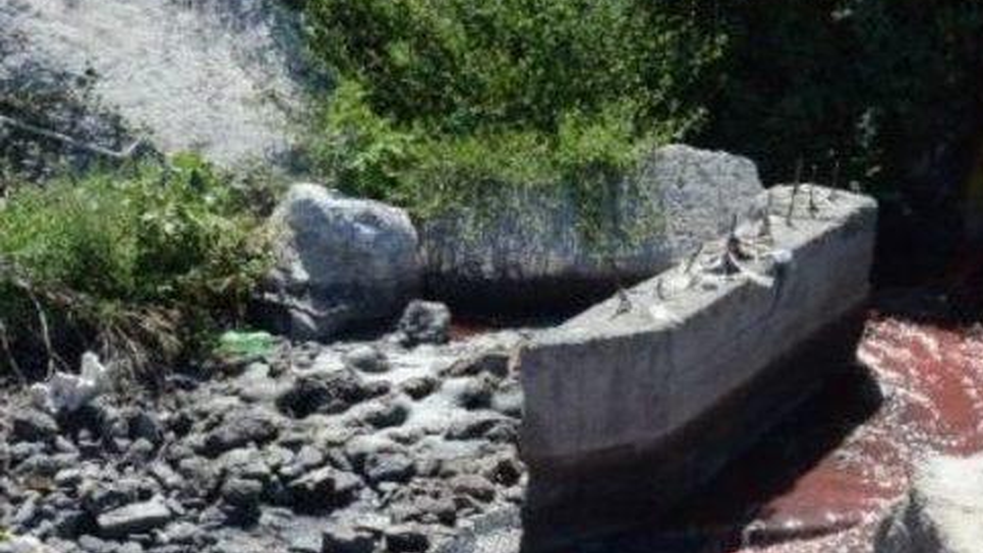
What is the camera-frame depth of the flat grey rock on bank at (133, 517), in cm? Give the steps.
Edges: (96, 530), (171, 509)
Actual span across the view ≈ 40.0 cm
Span in the image = √((171 − 96)² + (530 − 509)²) = 78 px
Focal length ≈ 1730 px
Depth = focal length × actual span / span in the image = 1730 × 40.0 / 78 = 887.2 cm
